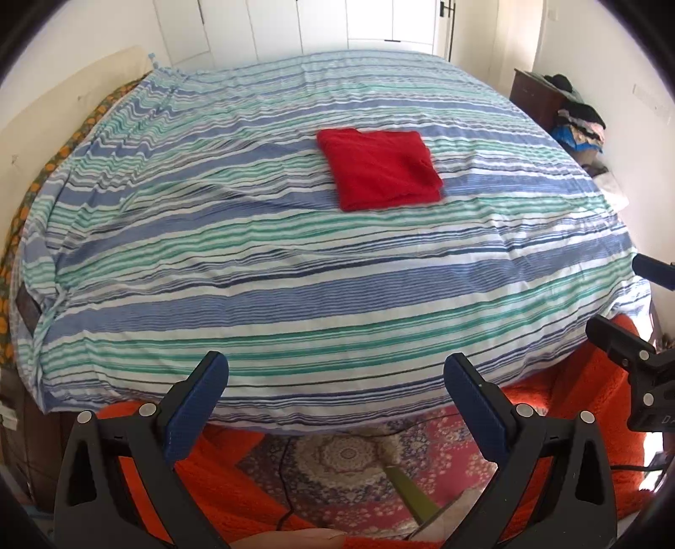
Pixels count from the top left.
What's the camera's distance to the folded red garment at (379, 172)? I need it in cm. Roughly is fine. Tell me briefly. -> I'd say 43 centimetres.
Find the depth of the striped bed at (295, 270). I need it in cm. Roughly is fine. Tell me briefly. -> Depth: 35 centimetres.
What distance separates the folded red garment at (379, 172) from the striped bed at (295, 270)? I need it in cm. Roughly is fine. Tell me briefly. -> Around 23 centimetres.
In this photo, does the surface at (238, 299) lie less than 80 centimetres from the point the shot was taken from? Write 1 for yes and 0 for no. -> 1
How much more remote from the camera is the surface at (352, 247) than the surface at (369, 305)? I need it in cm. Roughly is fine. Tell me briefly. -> Close to 5 centimetres.
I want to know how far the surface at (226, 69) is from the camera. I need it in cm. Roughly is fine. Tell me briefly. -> Roughly 108 centimetres from the viewpoint.
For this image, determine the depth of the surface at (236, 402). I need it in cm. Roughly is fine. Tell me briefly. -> Looks like 26 centimetres.
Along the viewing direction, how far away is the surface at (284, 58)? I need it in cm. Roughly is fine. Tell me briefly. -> 109 centimetres.
